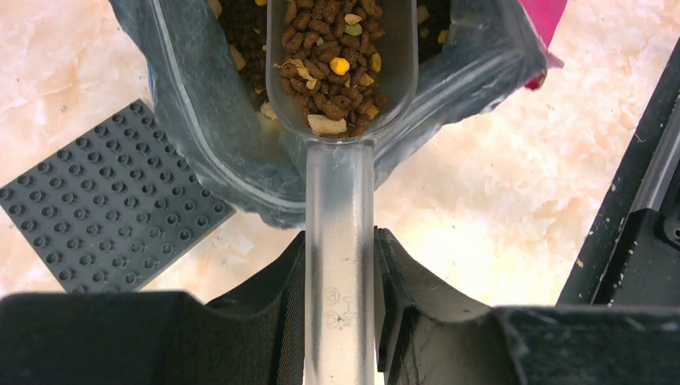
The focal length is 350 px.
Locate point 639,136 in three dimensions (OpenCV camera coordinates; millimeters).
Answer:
(298, -56, 347)

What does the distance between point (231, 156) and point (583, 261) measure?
0.311 meters

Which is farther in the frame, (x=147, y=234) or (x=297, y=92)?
(x=147, y=234)

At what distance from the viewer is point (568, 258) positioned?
0.305m

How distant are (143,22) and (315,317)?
12.3 cm

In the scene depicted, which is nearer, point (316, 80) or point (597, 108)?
point (316, 80)

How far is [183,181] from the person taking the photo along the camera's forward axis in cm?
27.8

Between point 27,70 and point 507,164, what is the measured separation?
0.431m

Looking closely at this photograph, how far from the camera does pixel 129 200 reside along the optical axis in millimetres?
269

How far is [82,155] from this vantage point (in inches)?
10.78

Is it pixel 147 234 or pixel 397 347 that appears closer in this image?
pixel 397 347

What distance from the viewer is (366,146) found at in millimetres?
127

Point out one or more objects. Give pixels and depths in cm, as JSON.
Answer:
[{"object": "scoop", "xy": [341, 72], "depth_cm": 14.2}]

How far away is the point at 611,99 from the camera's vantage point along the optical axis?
1.154 feet

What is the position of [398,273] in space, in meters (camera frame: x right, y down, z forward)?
(0.015, 0.023, 0.099)

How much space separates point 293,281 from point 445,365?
52 millimetres

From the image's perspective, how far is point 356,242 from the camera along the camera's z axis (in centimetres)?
12.0

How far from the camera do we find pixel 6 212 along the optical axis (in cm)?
25.9
